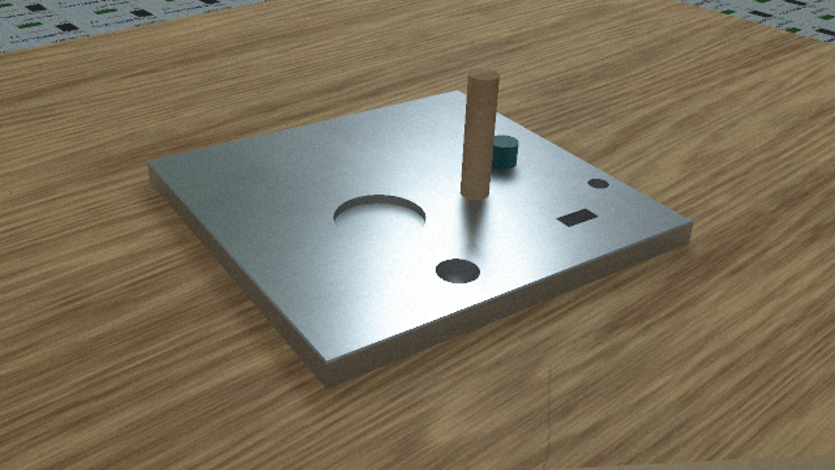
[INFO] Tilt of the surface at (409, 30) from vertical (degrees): 90
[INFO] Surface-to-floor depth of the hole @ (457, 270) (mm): 5
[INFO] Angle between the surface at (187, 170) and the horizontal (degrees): 0
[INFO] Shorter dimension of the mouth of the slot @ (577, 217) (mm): 6
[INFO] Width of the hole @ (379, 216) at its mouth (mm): 30
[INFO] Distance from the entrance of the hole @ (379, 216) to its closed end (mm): 3
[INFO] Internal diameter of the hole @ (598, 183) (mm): 7
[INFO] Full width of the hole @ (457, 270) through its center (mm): 13
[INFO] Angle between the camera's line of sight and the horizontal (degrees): 31
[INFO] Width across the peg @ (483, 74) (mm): 10
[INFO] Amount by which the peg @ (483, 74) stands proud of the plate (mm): 42
